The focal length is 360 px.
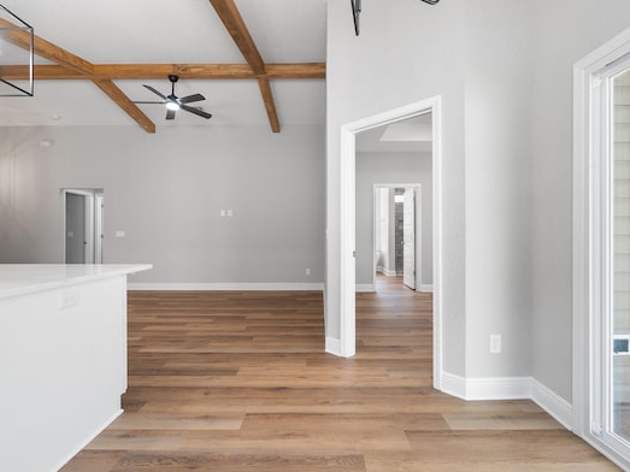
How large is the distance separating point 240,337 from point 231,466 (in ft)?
6.89

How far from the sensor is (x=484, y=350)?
7.59 ft

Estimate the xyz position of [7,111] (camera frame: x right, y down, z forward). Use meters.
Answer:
(-5.34, -2.17, 6.49)

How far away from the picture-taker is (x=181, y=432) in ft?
6.47

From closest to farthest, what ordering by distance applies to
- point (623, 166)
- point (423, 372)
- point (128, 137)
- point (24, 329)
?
point (24, 329) < point (623, 166) < point (423, 372) < point (128, 137)

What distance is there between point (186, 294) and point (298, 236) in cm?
224

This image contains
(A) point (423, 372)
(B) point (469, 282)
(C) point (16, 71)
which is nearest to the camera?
(B) point (469, 282)

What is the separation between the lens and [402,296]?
6.21 metres

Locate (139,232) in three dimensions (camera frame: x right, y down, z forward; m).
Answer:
(-3.29, -0.05, 6.90)

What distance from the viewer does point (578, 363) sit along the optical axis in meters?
1.89

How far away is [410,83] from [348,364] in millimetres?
2248

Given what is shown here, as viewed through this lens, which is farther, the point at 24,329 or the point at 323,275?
the point at 323,275

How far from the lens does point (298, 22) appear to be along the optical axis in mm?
4032

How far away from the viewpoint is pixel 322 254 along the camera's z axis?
22.3ft

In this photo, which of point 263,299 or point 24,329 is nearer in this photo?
point 24,329

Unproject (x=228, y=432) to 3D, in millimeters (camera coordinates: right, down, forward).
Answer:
(-466, 1064, 1966)

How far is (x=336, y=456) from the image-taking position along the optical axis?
174cm

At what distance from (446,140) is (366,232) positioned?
4.54m

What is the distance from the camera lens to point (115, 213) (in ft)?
22.6

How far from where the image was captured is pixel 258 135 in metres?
6.91

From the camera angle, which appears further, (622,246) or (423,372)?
(423,372)

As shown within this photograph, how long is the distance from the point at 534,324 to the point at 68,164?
7.83m

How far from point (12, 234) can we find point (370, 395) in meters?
7.64
